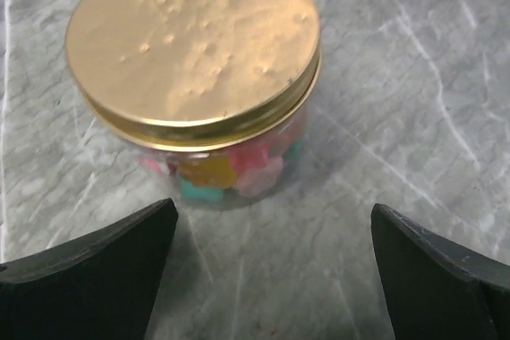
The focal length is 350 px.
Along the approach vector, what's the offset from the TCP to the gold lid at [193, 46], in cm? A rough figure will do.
Something like 2 cm.
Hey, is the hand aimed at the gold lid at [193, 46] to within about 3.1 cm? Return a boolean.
false
